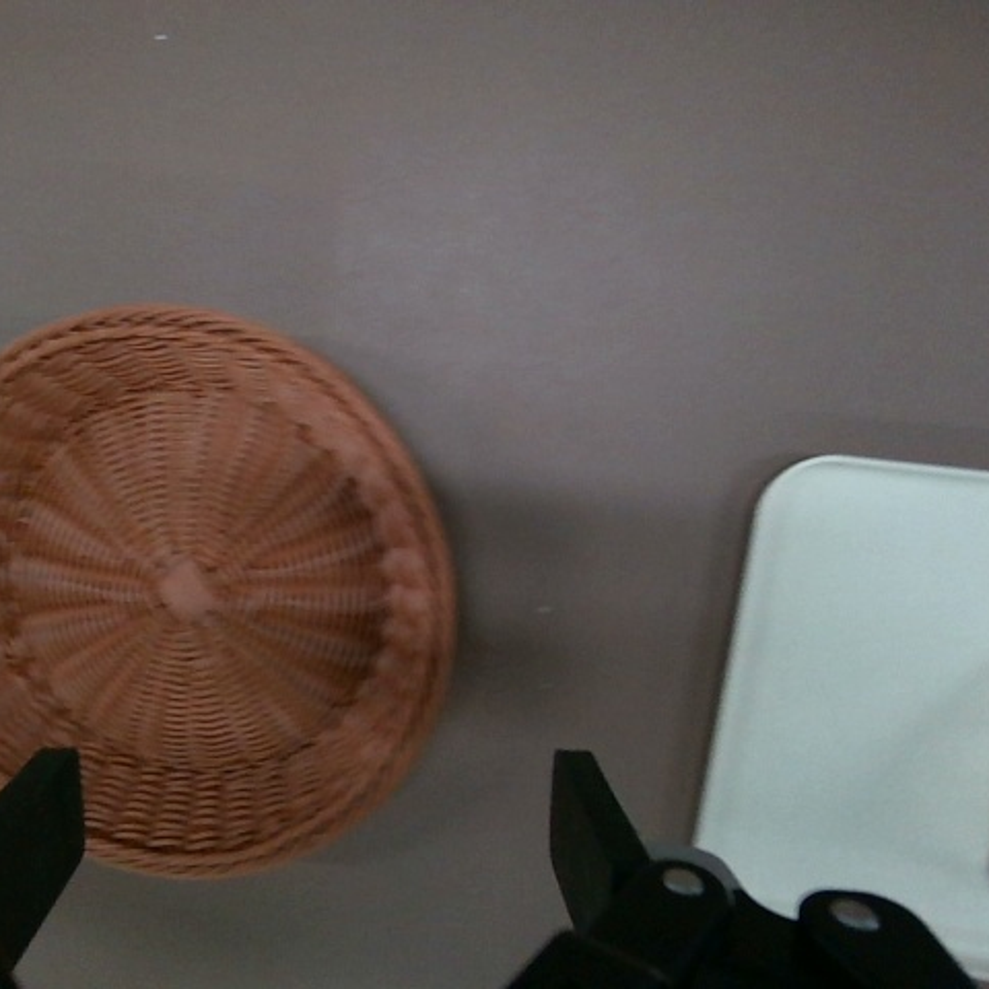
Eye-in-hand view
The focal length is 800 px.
**Does the basket at pixel x=176, y=586 appear on the right-hand side relative to the gripper? Yes or no?**
no

**In this picture, the tray at pixel x=870, y=680 is left of the gripper or right?**
right

**How far ahead of the fingertips, along the gripper's axis, is the basket at pixel x=176, y=586?**
27.1 centimeters

